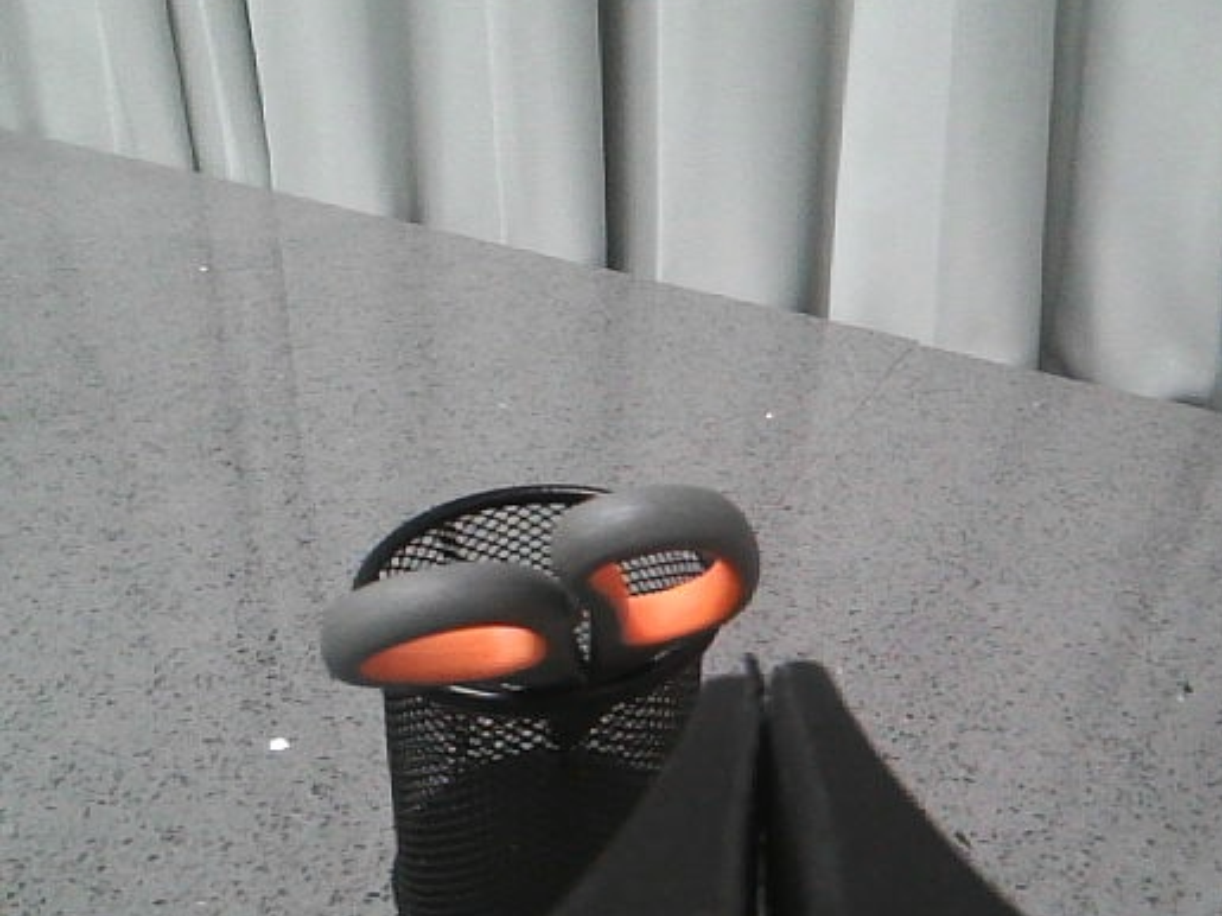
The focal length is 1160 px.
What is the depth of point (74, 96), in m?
0.890
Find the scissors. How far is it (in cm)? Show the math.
Location: (629, 542)
Edge pixels: (356, 682), (750, 532)
Size in pixels = √((750 - 356)² + (682 - 532)²) = 422 px
True size ≈ 7.2 cm
Distance = focal length · true size / size in pixels = 1160 · 7.2 / 422 = 19.8 cm
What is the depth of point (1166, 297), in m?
0.687
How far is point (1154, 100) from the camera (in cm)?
63.8
